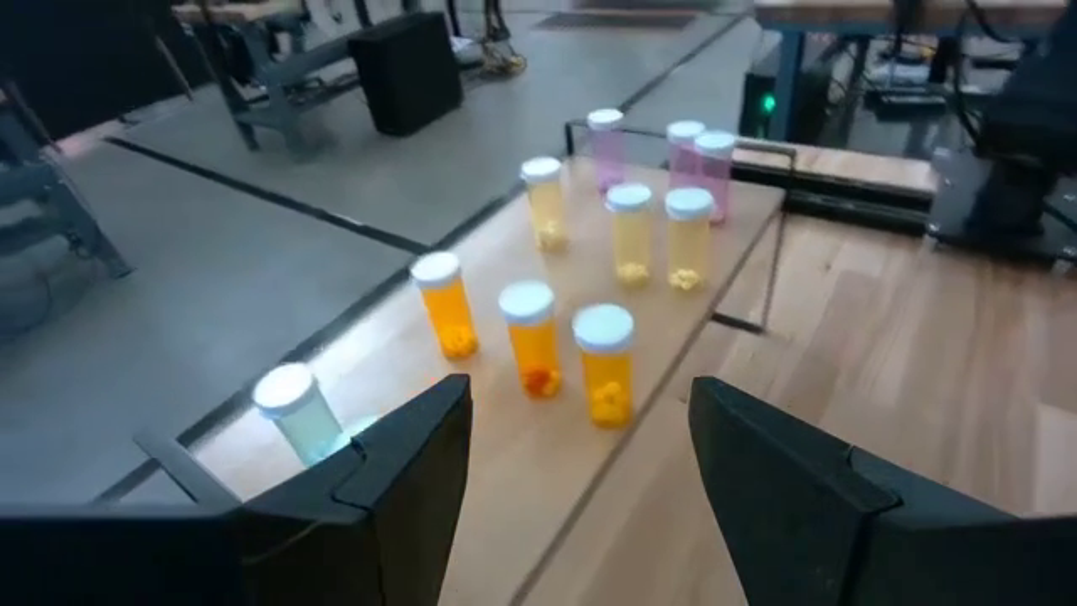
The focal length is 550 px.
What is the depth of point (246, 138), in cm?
344.8
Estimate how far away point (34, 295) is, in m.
2.370
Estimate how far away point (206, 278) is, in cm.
229.0
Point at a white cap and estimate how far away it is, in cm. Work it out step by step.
Position in the image: (603, 325)
Opposite edges: (572, 329), (633, 329)
Size in pixels = 633 - 572 = 61 px
Real size: about 2.6 cm
Distance = focal length * real size / size in pixels = 550 * 2.6 / 61 = 23.4 cm
